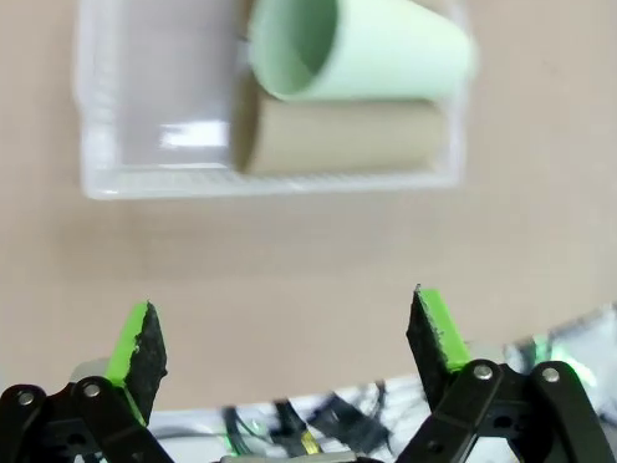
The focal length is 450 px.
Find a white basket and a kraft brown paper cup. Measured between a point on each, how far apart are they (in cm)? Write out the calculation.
White basket: at (159, 64), depth ≈ 36.0 cm
Kraft brown paper cup: at (278, 138), depth ≈ 29.8 cm
Difference in the image plane ≈ 11.8 cm
Depth difference = 36.0 − 29.8 = 6.2 cm
Straight-line distance = √(difference in the image plane² + depth difference²) = √(11.8² + 6.2²) = 13.3 cm
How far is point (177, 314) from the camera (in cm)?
38.0
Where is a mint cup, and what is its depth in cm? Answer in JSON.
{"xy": [372, 49], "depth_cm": 26.0}
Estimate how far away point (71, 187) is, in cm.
34.9
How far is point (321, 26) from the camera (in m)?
0.30
